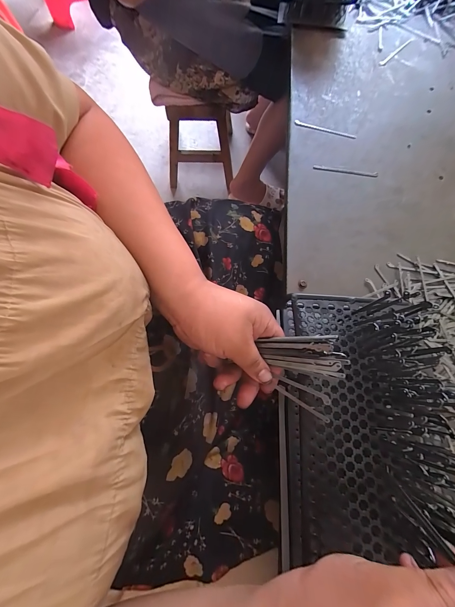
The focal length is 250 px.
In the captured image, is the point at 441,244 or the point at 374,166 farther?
the point at 374,166

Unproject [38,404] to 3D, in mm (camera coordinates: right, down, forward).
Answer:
(-118, 63, 157)

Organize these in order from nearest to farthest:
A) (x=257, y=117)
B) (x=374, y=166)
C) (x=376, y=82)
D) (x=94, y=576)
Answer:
1. (x=94, y=576)
2. (x=374, y=166)
3. (x=376, y=82)
4. (x=257, y=117)

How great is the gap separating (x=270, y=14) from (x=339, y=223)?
563 millimetres

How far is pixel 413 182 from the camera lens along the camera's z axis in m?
0.432

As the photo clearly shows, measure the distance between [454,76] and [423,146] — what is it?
21.7 centimetres

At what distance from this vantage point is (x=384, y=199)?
420 mm

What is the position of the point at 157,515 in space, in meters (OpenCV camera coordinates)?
(-0.077, 0.234, 0.276)

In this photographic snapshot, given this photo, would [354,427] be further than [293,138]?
No

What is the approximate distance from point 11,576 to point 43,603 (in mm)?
27

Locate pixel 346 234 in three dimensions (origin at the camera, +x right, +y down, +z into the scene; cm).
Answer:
(19.3, -11.2, 40.4)

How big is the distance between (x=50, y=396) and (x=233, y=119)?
1171 mm

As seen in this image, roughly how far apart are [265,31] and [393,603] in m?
0.917

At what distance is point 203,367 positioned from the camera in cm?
35.8

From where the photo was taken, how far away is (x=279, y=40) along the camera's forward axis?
1.953 ft

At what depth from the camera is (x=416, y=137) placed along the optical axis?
45.8 centimetres

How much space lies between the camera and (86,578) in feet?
0.498

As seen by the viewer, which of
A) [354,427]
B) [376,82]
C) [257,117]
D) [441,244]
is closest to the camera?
[354,427]

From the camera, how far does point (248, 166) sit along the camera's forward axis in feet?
2.946

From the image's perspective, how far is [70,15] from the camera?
1098mm

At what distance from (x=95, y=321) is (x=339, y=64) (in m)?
0.672

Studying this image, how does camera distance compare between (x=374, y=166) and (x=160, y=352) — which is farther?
(x=374, y=166)

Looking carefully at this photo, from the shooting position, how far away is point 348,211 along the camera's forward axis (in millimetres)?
409
